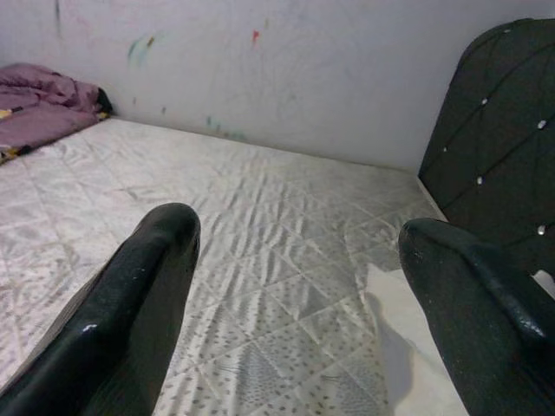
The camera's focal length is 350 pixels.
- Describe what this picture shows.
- Two black gripper fingers are in front of a pale quilted mattress with a bunched purple cloth at the far left, a dark tufted headboard at the right and a marked, pale wall behind.
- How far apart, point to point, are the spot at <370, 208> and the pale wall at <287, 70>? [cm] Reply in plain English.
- The Euclidean distance from the spot at <370, 208> to the pale wall at <287, 70> measures 60.7 centimeters.
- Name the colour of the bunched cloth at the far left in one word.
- Purple
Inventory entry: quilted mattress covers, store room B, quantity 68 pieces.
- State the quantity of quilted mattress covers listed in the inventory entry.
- The entry lists 68 pieces.
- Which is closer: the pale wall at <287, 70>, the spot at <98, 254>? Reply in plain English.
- Comparing the pale wall at <287, 70> and the spot at <98, 254>, the smaller distance from the camera belongs to the spot at <98, 254>.
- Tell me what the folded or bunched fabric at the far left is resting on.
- On the quilted mattress
